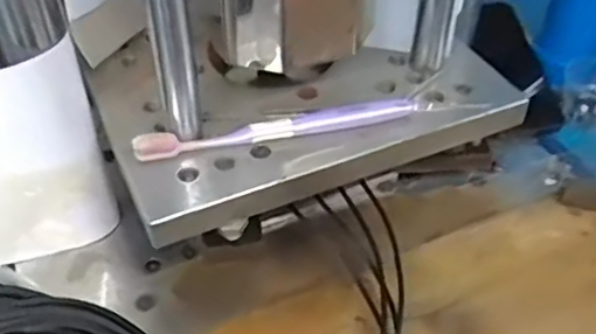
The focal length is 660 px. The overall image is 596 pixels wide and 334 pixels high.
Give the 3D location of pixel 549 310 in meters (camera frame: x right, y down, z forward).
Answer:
(0.181, 0.103, 0.484)

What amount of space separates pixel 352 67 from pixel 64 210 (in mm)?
246

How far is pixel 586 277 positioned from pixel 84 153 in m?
0.386

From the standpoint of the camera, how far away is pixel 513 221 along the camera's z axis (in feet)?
1.836

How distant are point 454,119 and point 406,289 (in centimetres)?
13.5

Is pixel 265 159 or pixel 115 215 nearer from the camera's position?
pixel 265 159

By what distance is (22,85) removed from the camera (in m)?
0.420

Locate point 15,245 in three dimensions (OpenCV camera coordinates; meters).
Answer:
(-0.222, 0.062, 0.513)

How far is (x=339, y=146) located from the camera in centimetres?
44.4

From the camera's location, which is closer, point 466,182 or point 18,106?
point 18,106

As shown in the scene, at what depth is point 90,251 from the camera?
20.16 inches

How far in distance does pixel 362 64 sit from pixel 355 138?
8.1cm

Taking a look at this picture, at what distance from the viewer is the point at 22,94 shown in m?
0.423

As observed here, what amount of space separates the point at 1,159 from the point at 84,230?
102mm

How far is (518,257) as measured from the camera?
0.528m

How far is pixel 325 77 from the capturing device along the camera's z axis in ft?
1.622

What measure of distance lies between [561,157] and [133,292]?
0.405 m

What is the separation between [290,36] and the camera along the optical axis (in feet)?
1.357

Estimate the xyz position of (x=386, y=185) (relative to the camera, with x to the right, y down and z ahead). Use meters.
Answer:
(0.077, 0.016, 0.580)

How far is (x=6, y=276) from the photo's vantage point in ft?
1.641

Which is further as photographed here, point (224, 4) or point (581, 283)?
point (581, 283)

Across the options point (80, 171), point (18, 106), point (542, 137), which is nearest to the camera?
point (18, 106)

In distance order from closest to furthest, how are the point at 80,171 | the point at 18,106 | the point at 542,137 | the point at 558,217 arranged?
the point at 18,106
the point at 80,171
the point at 558,217
the point at 542,137
